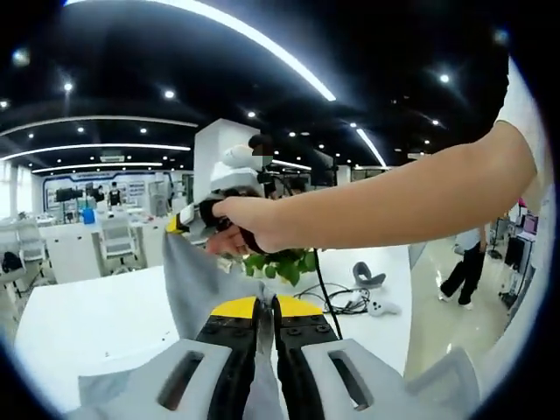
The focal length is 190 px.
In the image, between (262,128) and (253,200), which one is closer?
(253,200)

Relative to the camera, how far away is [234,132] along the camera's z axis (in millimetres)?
3352

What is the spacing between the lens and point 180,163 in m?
5.28

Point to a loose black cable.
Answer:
[337, 297]

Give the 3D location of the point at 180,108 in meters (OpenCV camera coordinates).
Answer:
(-1.759, -1.961, 2.763)

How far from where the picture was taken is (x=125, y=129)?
301.2 centimetres

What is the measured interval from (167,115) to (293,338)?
4020 millimetres

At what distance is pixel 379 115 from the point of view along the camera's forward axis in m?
3.20

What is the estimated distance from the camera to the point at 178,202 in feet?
10.30

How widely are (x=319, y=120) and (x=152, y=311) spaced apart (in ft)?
13.80

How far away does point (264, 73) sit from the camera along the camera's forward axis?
2.20 m

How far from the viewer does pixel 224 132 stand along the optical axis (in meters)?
3.22

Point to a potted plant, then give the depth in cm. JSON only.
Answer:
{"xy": [280, 262], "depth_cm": 70.2}

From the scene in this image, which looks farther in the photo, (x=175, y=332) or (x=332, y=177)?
(x=332, y=177)

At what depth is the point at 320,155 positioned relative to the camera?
192.9 centimetres

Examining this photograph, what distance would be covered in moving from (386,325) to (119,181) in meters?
6.67

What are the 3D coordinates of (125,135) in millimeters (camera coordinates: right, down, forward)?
(-3742, -1966, 3228)

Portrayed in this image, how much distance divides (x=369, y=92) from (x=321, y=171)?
2124 millimetres

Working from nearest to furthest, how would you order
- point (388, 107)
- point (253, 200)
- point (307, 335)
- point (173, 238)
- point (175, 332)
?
1. point (307, 335)
2. point (253, 200)
3. point (173, 238)
4. point (175, 332)
5. point (388, 107)

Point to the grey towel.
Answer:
(198, 283)
